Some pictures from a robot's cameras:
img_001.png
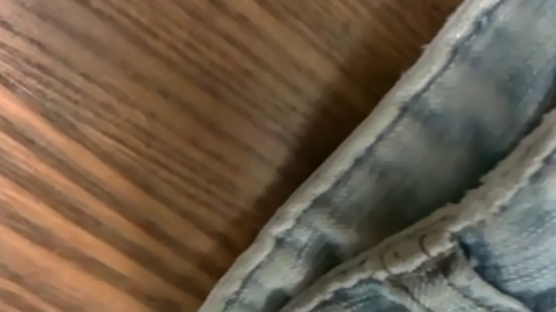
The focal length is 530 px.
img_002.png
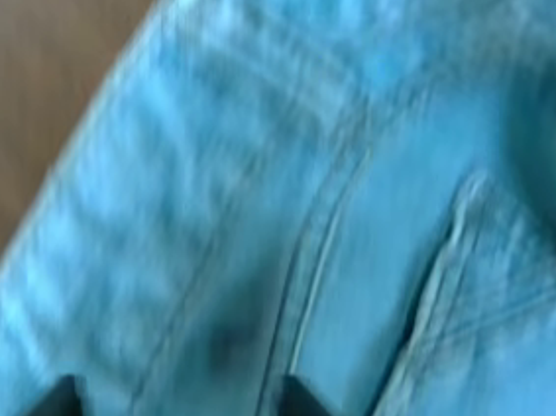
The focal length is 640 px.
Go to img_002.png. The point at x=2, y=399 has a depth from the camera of 0.174 m.
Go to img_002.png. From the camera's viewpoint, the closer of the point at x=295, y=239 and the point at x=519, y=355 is the point at x=295, y=239.
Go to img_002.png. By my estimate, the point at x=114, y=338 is 0.179 m from the camera.
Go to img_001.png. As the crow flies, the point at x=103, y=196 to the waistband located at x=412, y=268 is 0.047 m.
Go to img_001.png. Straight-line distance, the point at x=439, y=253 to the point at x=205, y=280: 0.038 m.
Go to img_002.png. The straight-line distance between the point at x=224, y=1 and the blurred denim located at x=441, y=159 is 0.080 m.
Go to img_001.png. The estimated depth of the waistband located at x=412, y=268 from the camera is 0.079 m.
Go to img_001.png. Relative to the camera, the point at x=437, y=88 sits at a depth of 0.073 m.
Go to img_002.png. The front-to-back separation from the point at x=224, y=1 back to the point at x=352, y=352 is 0.038 m.
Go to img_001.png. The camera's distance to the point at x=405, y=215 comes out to 0.081 m.
